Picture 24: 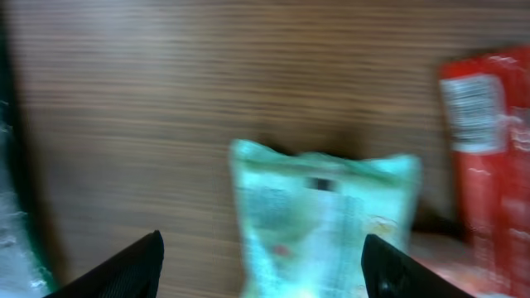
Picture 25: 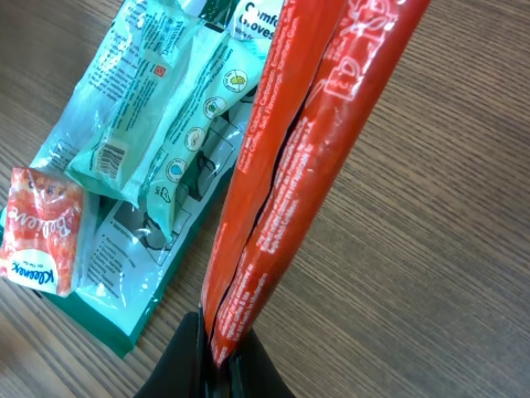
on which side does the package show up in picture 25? left
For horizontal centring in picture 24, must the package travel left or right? left
